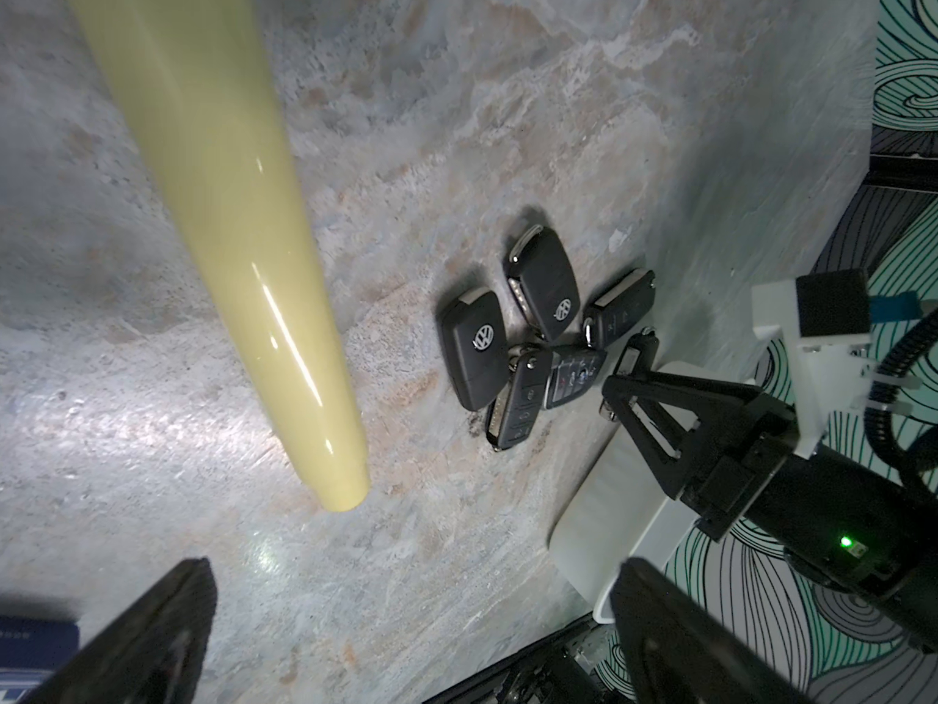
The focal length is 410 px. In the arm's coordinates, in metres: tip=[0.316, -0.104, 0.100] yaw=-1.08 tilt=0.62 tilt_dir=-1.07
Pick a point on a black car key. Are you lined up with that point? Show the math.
Black car key: at (541, 277)
Where the gripper would land if lowered straight down: (303, 429)
Error right in the image: about 0.136 m
Error up in the image: about 0.021 m
Image right, in the arm's axes = (cos(yaw), sin(yaw)) = (cos(-1.08), sin(-1.08)) = (0.471, -0.882)
Image up, in the arm's axes = (-sin(yaw), cos(yaw)) = (0.882, 0.471)
Move = error right * image right + error up * image up = 0.136 * (0.471, -0.882) + 0.021 * (0.882, 0.471) = (0.083, -0.110) m
Target = tip + move = (0.316, -0.104) + (0.083, -0.110) = (0.399, -0.214) m
Distance to move = sqrt(0.083^2 + (-0.110)^2) = 0.138 m
Lined up (within 0.02 m)? 0.138 >= 0.02, so no
